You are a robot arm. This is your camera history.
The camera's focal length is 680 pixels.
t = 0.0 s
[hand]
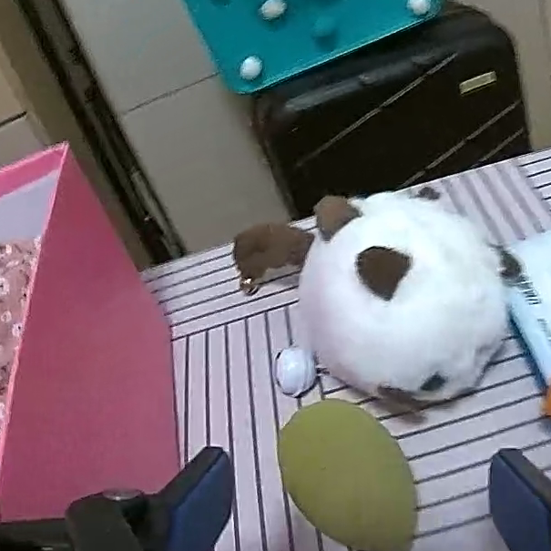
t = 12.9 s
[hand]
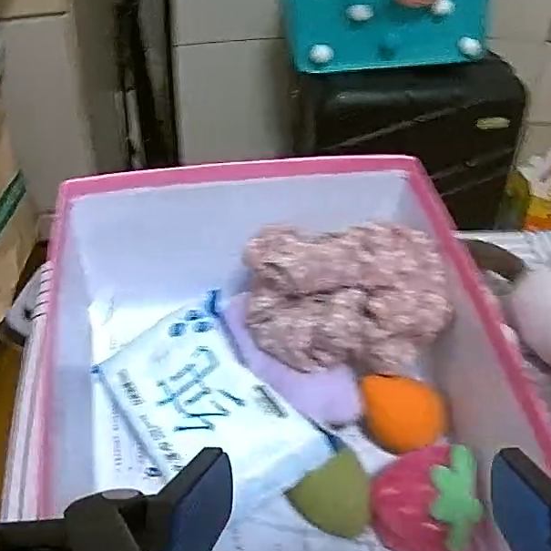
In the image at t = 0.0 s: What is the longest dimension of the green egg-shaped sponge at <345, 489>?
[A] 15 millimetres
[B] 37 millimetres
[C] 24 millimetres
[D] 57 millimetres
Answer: [D]
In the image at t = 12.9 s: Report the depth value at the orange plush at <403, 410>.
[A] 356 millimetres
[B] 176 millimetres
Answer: [A]
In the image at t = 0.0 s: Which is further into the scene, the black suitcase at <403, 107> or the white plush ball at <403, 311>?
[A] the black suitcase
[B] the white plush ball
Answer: [A]
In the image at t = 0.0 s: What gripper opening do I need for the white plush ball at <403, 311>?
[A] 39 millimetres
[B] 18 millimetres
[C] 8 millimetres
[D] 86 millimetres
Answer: [D]
